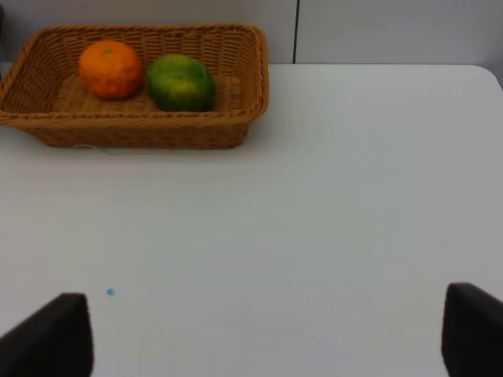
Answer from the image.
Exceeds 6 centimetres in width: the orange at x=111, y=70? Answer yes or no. Yes.
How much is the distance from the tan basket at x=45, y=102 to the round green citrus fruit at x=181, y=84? Roughly 17.3 centimetres.
